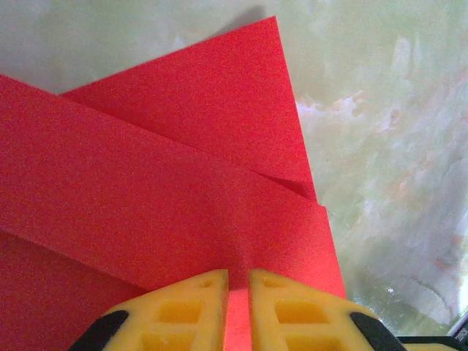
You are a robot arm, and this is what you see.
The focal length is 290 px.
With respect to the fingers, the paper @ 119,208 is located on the left.
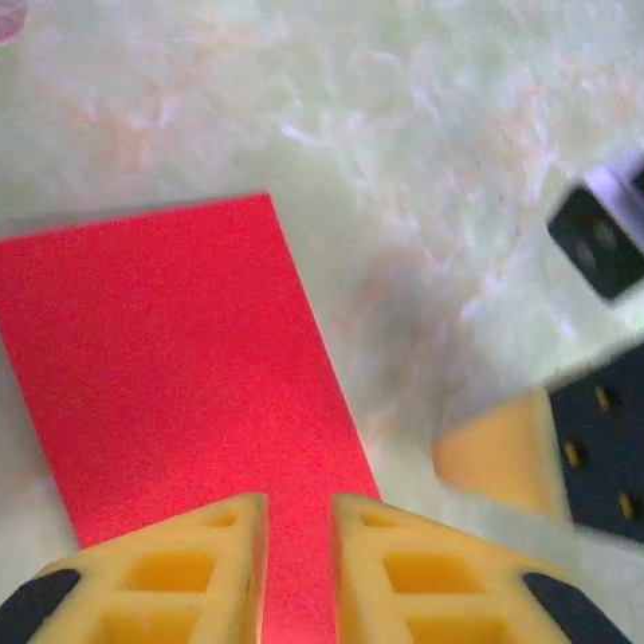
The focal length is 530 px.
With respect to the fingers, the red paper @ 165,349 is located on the left.
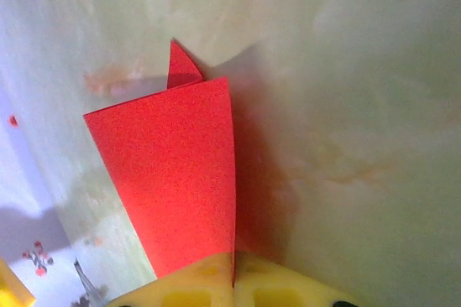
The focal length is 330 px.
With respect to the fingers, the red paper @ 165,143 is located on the left.
